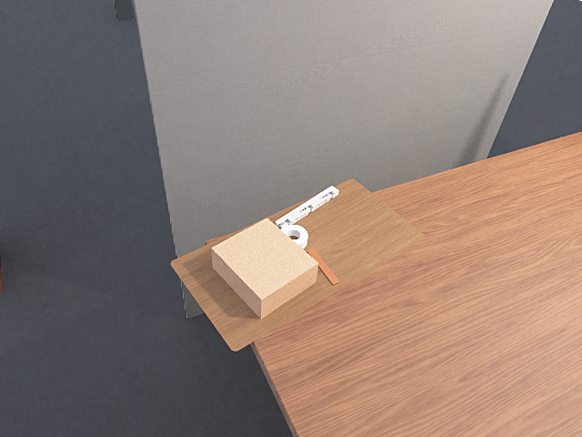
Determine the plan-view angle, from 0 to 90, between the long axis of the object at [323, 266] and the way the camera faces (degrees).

33

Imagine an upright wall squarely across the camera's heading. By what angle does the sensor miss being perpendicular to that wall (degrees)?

46

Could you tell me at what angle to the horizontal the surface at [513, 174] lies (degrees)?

0

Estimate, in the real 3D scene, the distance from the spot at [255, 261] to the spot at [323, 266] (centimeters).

16

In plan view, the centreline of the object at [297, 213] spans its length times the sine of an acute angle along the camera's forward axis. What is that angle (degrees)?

45

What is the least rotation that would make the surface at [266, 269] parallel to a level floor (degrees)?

0

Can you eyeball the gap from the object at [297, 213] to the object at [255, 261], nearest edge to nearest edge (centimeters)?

4

